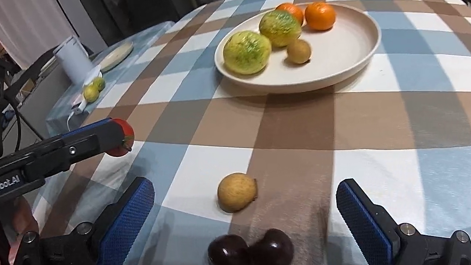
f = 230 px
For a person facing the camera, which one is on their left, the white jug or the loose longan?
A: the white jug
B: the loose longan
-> B
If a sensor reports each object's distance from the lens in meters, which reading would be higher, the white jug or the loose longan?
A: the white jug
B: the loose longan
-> A
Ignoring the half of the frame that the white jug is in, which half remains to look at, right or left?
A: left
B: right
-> B
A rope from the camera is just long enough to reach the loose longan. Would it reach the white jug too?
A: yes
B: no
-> B
